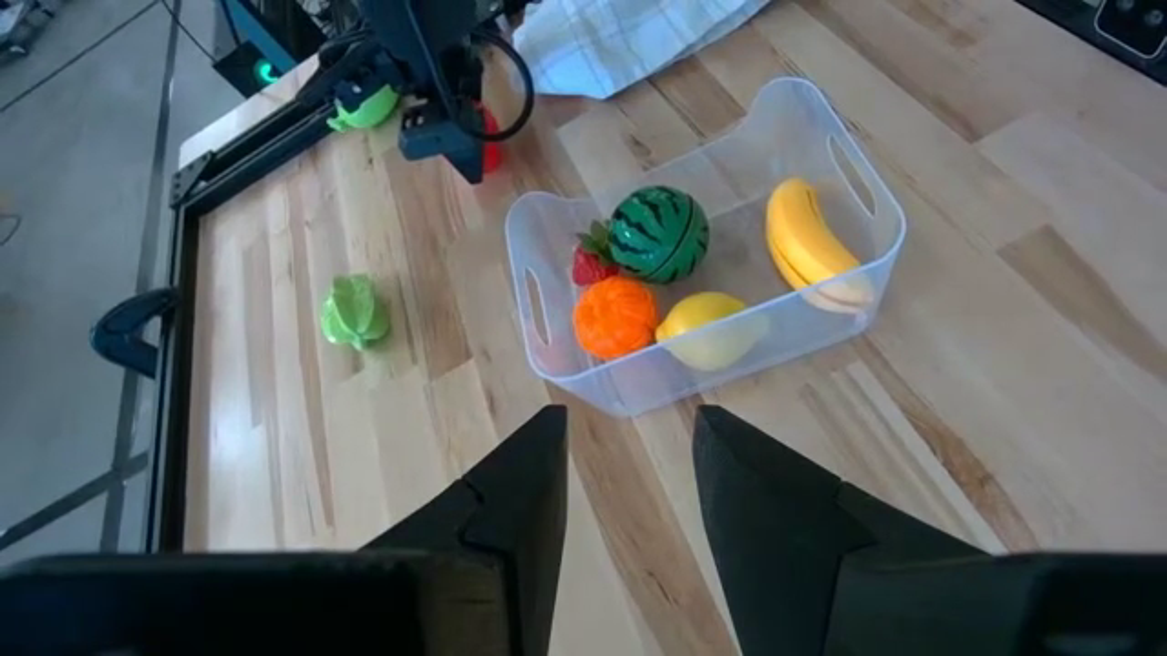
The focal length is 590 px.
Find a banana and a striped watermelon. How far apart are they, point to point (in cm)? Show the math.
Banana: at (812, 256), depth ≈ 31.8 cm
Striped watermelon: at (659, 226), depth ≈ 34.2 cm
Difference in the image plane ≈ 8.2 cm
Depth difference = 34.2 - 31.8 = 2.4 cm
Straight-line distance = √(difference in the image plane² + depth difference²) = √(8.2² + 2.4²) = 8.5 cm
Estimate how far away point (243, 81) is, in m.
1.829
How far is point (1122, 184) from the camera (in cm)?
31.5
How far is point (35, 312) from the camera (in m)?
2.471
